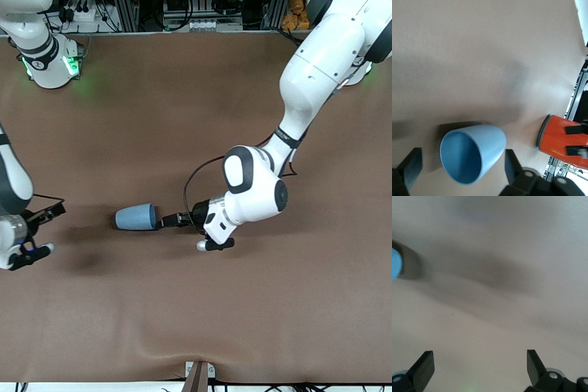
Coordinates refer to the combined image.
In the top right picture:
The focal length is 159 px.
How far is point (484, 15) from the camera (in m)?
0.234
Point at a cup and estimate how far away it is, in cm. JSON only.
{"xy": [482, 149], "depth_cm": 19.6}
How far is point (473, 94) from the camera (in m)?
0.263
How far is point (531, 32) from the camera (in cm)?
35.8
